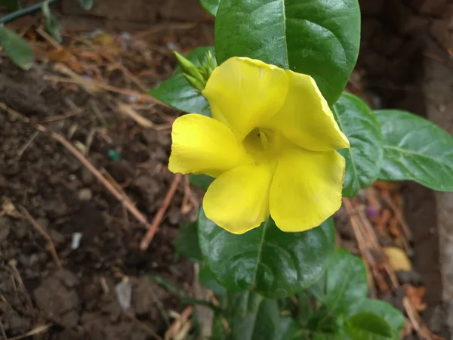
<question>Let me know whether the flower petal at 306,188 exceeds 8 cm in width.</question>
<answer>no</answer>
<question>Would the flower center at 262,143 go between two walls 3 cm apart?</question>
<answer>yes</answer>
<question>Compute the real length of the fallen stick at 160,213. I need it in cm.</question>
<answer>about 5.6 cm</answer>
<question>How wide do my fingers need to spread to hold the fallen stick at 160,213? I need it in cm.</question>
<answer>about 0.4 cm</answer>
